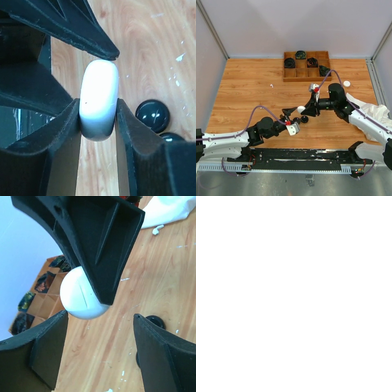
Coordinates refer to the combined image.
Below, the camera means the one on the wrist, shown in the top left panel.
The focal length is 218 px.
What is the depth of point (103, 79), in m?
0.12
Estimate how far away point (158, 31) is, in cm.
36.9
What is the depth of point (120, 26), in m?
0.40
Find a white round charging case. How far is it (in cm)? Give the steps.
Position in the image: (99, 99)
Endpoints: (92, 140), (104, 60)
Span in the image = √((104 − 92)² + (140 − 60)²) = 81 px
True span ≈ 4.5 cm
Distance from the camera = focal length × true span / span in the image = 218 × 4.5 / 81 = 12.1 cm
